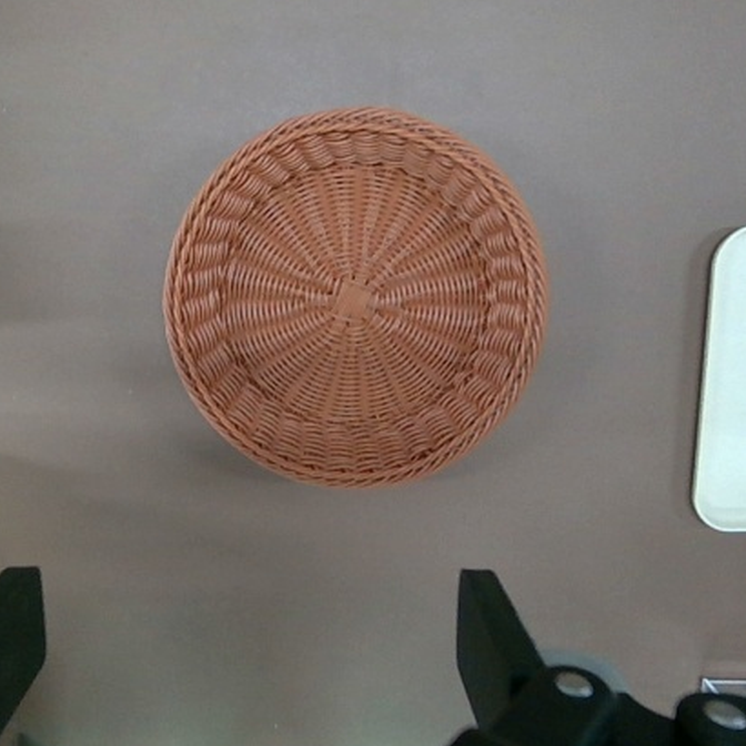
Please say whether the basket near 355,297 lies to the right of the robot's hand.
1: Yes
2: No

1: Yes

In gripper-forward terms, how far away is the basket near 355,297 from the tips?
1: 29.0 inches
2: 16.9 inches
3: 49.9 inches

2: 16.9 inches

